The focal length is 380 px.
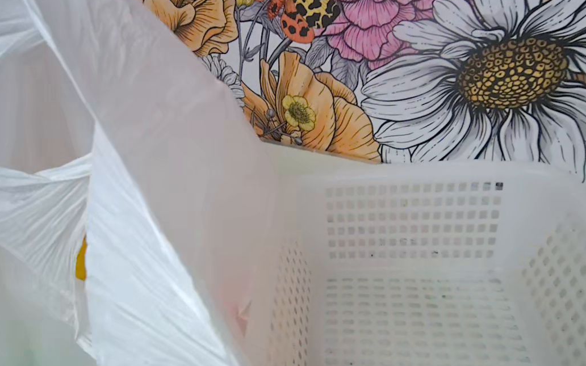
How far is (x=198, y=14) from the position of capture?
607 millimetres

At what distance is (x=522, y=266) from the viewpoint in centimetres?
37.8

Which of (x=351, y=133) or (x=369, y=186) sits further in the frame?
(x=351, y=133)

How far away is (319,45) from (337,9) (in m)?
0.052

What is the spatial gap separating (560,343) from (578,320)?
0.080ft

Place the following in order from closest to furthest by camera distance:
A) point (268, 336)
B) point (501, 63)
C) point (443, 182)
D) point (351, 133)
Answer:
point (268, 336) < point (443, 182) < point (501, 63) < point (351, 133)

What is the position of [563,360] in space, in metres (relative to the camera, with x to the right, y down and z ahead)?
(0.212, 0.131, 0.313)

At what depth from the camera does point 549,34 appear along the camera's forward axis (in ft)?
1.340

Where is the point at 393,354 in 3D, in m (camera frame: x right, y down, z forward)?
(0.088, 0.144, 0.345)

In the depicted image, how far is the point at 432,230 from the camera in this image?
39.4 centimetres

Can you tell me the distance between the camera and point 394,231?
0.398 meters

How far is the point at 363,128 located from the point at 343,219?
0.718 feet

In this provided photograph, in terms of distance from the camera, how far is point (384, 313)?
14.74 inches

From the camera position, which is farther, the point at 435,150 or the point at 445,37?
the point at 435,150

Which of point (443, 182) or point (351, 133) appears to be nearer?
point (443, 182)

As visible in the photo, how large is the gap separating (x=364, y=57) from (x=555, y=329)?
350 mm

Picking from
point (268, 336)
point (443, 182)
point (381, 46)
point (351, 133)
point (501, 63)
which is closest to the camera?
point (268, 336)

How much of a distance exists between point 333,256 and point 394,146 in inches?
8.84

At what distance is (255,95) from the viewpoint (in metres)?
0.646

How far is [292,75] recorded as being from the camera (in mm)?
588

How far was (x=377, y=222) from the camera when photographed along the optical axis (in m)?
0.396

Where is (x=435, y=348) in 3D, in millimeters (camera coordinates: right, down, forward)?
(126, 138, 347)
